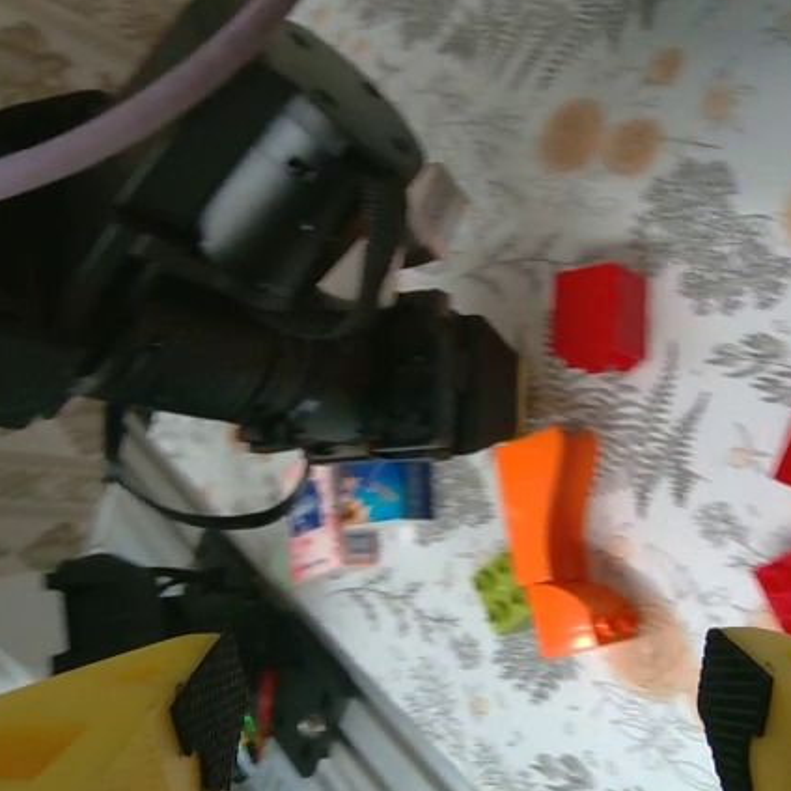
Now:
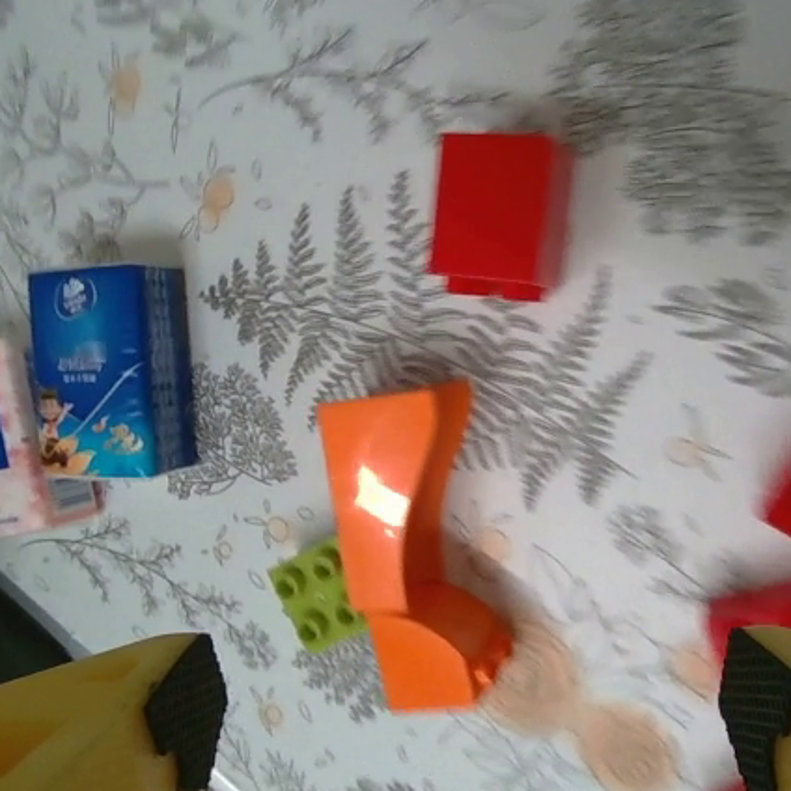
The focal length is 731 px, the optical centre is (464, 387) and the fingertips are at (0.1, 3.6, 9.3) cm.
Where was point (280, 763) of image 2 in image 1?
[485, 747]
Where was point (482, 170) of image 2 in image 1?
[580, 291]
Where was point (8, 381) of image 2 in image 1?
[326, 470]
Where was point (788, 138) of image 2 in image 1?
[775, 239]
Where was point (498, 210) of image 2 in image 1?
[589, 311]
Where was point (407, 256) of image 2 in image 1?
[554, 359]
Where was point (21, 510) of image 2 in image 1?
[327, 554]
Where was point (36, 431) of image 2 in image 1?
[339, 500]
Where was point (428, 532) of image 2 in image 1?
[573, 542]
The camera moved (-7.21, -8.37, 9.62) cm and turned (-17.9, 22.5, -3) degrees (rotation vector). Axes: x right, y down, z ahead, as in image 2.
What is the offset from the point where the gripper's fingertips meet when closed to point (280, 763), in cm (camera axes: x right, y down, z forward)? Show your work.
Same point in image 1: (485, 747)
Lens distortion: small
With the camera's turn undone = (485, 747) rotated by (17.9, -22.5, 3) degrees = (183, 500)
Disparity in y = 500 - 763 = -263 px
Pixels from centre = 500 - 387 = 113 px
Depth = (focal length · move down - pixels from centre · move ahead) / disparity = (731 · (-8.37) - 113 · 9.62) / (-263) = (-6118.47 - 1087.06) / (-263) = -7205.53 / (-263) = 27.4 cm
Right of the camera ≈ -7.0 cm
Down from the camera ≈ 14.3 cm
Offset = (right, down, depth) - fingertips = (-7.0, 14.3, 27.4) - (0.1, 3.6, 9.3) = (-7.1, 10.7, 18.1) cm
Between the fingers? no
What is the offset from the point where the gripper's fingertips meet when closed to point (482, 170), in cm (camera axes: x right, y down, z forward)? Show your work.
Same point in image 1: (580, 291)
Lens distortion: small
With the camera's turn undone = (580, 291) rotated by (17.9, -22.5, 3) degrees = (296, 33)
Disparity in x = 296 - 482 = -186 px
Pixels from centre = 296 - 464 = -168 px
Depth = (focal length · move right - pixels from centre · move ahead) / disparity = (731 · (-7.21) - (-168) · 9.62) / (-186) = (-5270.51 - (-1616.16)) / (-186) = -3654.35 / (-186) = 19.6 cm
Right of the camera = (x - centre x) · depth / focal length = (482 - 464) · 19.6 / 731 = 0.5 cm
Down from the camera = (y - centre y) · depth / focal length = (170 - 387) · 19.6 / 731 = -5.8 cm
Offset = (right, down, depth) - fingertips = (0.5, -5.8, 19.6) - (0.1, 3.6, 9.3) = (0.4, -9.4, 10.3) cm
Between the fingers? no
